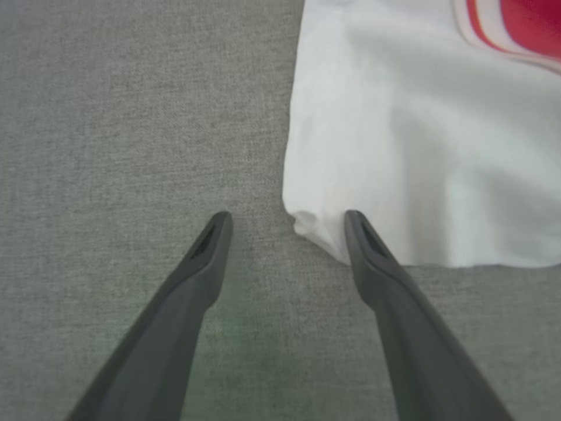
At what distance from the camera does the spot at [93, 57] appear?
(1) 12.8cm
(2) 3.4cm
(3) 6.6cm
1
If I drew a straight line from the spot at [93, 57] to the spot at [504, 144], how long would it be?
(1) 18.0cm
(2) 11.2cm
1
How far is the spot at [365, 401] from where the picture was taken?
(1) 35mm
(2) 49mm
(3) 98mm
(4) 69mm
3
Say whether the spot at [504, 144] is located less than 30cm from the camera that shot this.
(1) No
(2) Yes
2
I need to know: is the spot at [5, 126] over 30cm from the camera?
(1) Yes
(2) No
2
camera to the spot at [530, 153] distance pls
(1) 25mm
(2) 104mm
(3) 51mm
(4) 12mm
2
